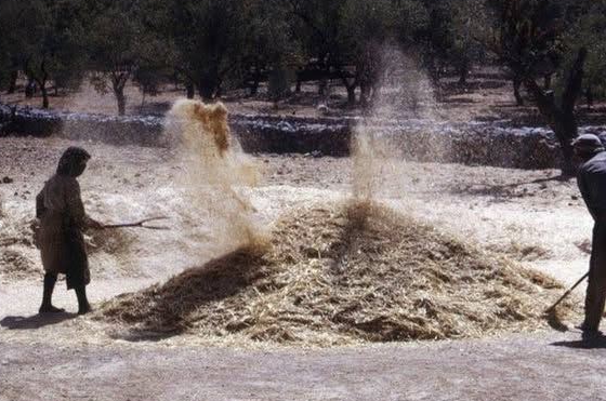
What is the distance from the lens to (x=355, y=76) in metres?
35.8

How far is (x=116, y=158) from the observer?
21.5 m

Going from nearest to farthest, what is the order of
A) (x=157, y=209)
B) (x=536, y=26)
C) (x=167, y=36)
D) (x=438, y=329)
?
(x=438, y=329)
(x=157, y=209)
(x=536, y=26)
(x=167, y=36)

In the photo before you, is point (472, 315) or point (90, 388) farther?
point (472, 315)

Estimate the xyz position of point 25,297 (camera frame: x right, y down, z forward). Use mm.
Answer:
(-2707, 949, 9991)

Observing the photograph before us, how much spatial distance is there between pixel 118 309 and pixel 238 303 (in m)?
1.07

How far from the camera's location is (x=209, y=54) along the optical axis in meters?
29.8

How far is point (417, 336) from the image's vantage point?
737 centimetres

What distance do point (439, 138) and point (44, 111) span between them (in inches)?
475

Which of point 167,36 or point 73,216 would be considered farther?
point 167,36

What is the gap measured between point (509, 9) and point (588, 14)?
465 inches

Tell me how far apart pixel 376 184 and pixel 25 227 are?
4.61 metres

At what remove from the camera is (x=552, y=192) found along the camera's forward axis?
53.7 ft

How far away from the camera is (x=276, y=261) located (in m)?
8.30

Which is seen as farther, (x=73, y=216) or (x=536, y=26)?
(x=536, y=26)

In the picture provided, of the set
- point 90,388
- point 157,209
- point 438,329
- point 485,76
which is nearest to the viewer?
point 90,388

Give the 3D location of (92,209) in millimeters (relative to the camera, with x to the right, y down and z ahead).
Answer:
(-2632, 106, 12734)

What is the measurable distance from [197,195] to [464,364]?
4.28 metres

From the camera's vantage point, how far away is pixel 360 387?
5.80 metres

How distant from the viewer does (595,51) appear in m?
27.0

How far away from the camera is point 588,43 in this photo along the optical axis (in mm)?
27370

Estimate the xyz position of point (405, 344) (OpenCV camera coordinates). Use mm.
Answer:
(734, 1033, 7207)

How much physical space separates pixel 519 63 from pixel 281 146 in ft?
20.0
